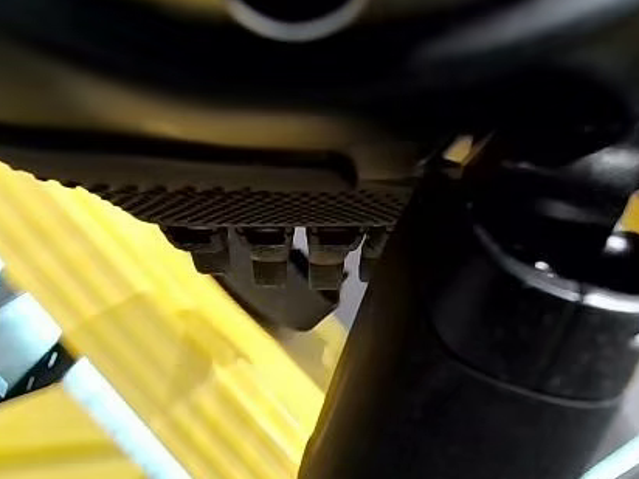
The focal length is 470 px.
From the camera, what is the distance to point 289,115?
55mm

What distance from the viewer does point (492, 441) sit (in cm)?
6.7

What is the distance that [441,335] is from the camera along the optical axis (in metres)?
0.066

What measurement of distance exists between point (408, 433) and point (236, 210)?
4.8cm

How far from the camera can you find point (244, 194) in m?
0.077

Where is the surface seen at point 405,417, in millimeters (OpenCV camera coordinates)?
(13, 28, 70)

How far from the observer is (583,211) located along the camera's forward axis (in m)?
0.063

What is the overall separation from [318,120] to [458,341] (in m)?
0.035

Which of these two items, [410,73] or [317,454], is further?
[317,454]

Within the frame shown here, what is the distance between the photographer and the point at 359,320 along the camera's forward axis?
8.1 centimetres

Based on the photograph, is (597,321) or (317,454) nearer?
(597,321)

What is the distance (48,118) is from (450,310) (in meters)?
0.056

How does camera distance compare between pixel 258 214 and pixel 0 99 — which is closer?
pixel 0 99

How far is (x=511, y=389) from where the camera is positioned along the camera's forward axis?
6.4 cm

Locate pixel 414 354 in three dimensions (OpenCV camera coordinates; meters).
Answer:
(0.014, 0.017, 0.068)

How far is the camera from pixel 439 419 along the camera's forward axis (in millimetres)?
68

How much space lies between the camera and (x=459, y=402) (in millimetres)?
66

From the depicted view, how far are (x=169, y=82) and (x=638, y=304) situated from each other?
0.063 meters

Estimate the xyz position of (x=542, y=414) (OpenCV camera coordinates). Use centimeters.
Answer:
(3.2, 2.5, 6.4)

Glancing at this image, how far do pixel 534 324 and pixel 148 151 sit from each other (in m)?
0.055

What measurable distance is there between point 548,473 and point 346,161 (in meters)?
0.055
